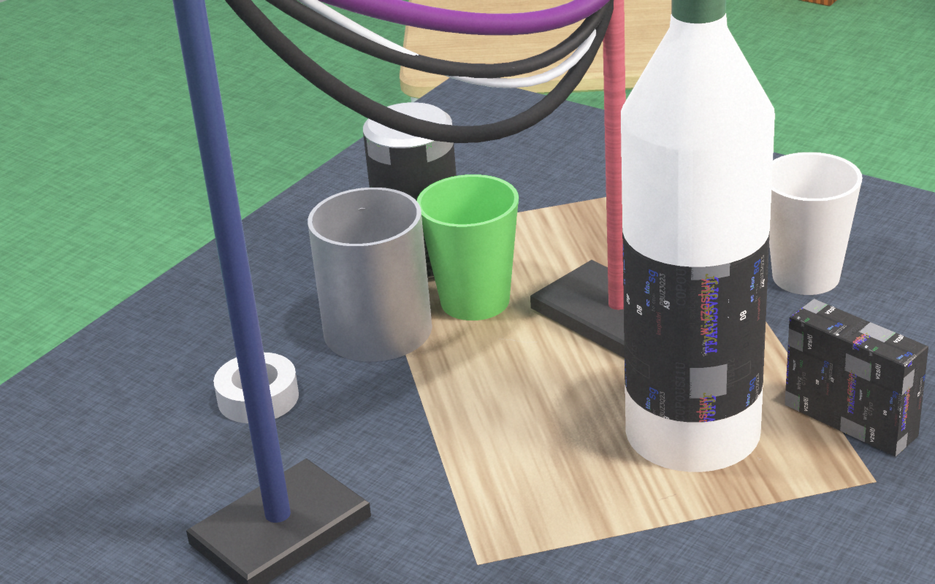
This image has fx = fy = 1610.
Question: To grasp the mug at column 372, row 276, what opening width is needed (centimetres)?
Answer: ~7.7 cm.

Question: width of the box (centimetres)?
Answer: ~9.1 cm.

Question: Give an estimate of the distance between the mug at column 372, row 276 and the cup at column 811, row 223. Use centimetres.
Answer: ~31.1 cm.

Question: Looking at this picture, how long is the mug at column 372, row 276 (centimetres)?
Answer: ~12.5 cm.

